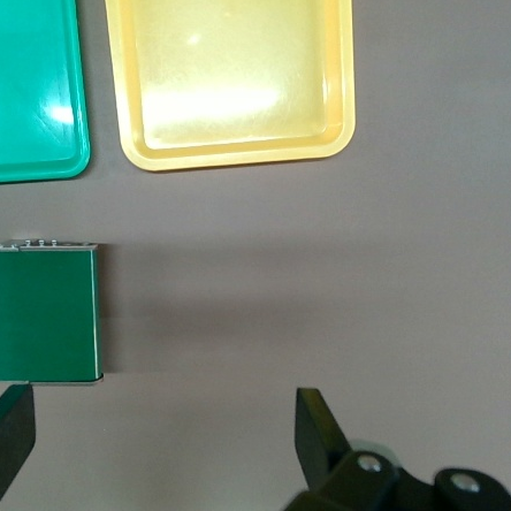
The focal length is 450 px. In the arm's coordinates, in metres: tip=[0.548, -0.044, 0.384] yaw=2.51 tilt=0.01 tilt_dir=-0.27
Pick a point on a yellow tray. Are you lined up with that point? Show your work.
Yellow tray: pixel (233, 59)
Where the gripper would land: (189, 248)
Error right in the image ~ 0.054 m
Error up in the image ~ 0.221 m
Image right, in the arm's axes = (cos(yaw), sin(yaw)) = (cos(2.51), sin(2.51)) = (-0.807, 0.590)
Image up, in the arm's axes = (-sin(yaw), cos(yaw)) = (-0.590, -0.807)
Move = error right * image right + error up * image up = 0.054 * (-0.807, 0.590) + 0.221 * (-0.590, -0.807) = (-0.174, -0.146) m
Goal = tip + move = (0.548, -0.044) + (-0.174, -0.146) = (0.374, -0.190) m
Distance to move = sqrt((-0.174)**2 + (-0.146)**2) = 0.227 m
Lined up (within 0.02 m)? 0.227 >= 0.02, so no
